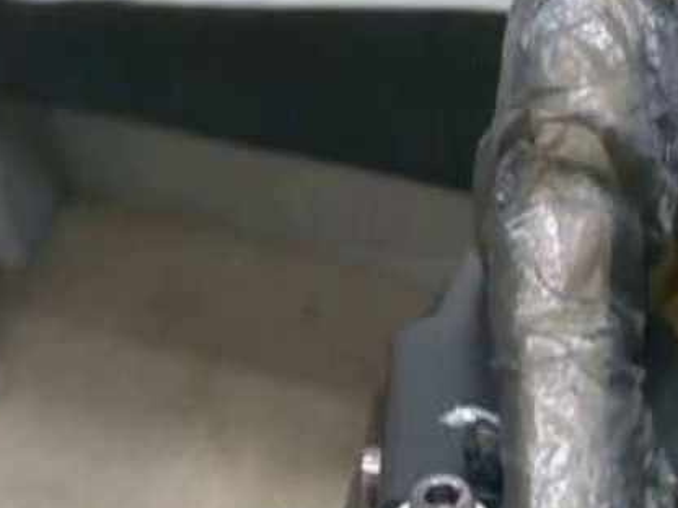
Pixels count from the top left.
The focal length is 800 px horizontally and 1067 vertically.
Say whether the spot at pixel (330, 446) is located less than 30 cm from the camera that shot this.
No
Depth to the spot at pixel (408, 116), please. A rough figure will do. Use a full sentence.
The camera depth at the spot at pixel (408, 116) is 49 cm.
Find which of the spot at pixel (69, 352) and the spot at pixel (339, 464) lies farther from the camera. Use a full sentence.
In this photo, of the spot at pixel (69, 352) and the spot at pixel (339, 464), the more distant one is the spot at pixel (69, 352).
